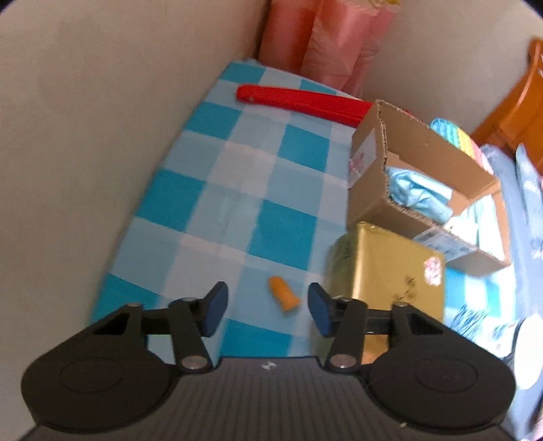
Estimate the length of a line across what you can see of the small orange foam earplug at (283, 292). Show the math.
Actual size: about 3.0 cm
Opposite edges: (273, 276), (293, 308)
Size in the image = sqrt((293 - 273)^2 + (308 - 276)^2) = 38 px
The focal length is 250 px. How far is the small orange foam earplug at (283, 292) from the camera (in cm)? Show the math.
Distance from the camera = focal length * actual size / size in the image = 250 * 3.0 / 38 = 19.7 cm
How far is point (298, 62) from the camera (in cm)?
43.3
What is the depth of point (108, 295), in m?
0.176
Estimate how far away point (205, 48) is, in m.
0.220
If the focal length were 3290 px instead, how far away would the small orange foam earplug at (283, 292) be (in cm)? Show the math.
Distance from the camera = focal length * actual size / size in the image = 3290 * 3.0 / 38 = 259.7 cm
